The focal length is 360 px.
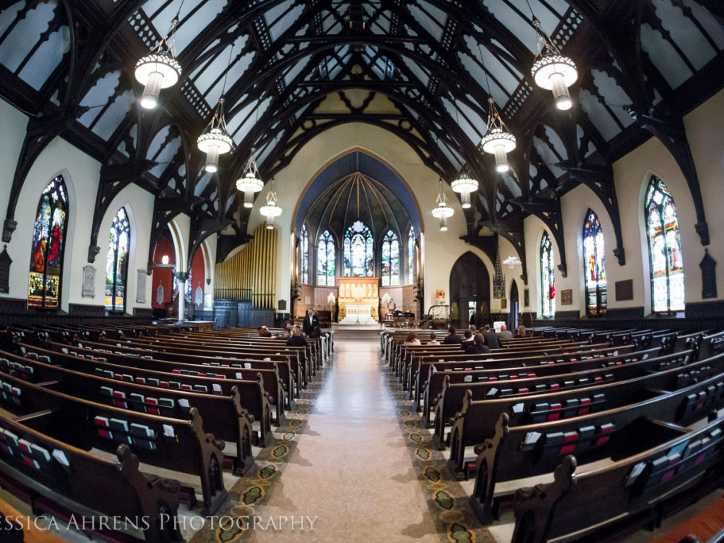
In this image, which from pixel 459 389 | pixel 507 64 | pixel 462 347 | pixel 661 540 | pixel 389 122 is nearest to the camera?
pixel 661 540

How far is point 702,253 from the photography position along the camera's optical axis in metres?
9.61

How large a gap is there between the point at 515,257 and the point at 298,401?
16650 millimetres

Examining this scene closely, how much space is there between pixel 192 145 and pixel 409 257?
55.4 ft

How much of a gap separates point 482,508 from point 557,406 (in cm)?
112

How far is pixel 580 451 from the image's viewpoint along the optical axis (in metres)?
2.61

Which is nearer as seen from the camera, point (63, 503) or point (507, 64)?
point (63, 503)

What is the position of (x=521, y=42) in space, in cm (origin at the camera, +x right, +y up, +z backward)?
(487, 700, -1113)

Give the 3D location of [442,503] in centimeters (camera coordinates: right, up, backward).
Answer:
(62, -181, -281)

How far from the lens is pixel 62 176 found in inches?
445

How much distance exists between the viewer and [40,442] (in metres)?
1.78

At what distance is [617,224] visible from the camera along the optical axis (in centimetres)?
1251

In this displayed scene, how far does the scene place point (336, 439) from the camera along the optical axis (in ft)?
13.8

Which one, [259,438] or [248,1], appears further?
[248,1]

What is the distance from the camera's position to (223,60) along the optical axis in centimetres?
1296

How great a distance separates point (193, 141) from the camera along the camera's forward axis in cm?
1418

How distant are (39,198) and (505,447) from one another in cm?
1374

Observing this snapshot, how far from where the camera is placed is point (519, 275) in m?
19.7

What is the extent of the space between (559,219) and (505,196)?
2.78 m

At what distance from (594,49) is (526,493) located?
1180cm

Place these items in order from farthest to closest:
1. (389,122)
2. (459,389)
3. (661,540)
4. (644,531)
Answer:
(389,122), (459,389), (644,531), (661,540)

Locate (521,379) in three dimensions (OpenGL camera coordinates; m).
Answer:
(1.72, -1.16, -3.92)

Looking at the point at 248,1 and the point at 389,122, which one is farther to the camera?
the point at 389,122
